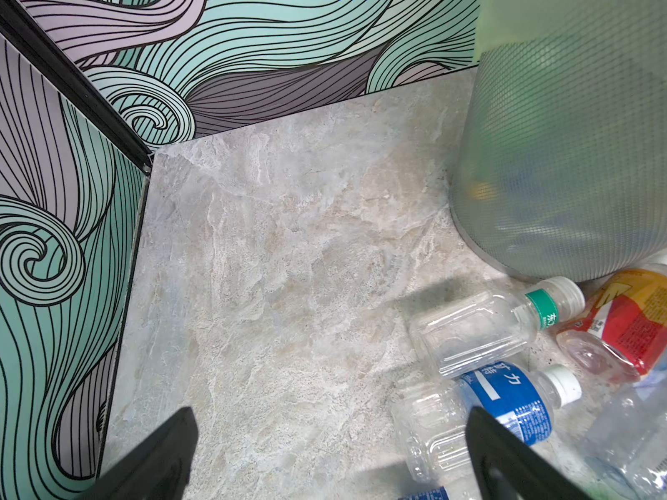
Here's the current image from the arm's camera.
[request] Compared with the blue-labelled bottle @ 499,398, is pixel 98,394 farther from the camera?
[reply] yes
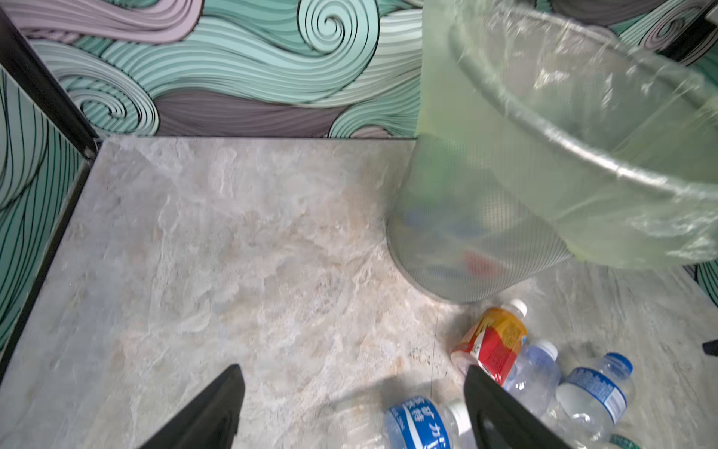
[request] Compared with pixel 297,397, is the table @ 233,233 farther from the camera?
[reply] yes
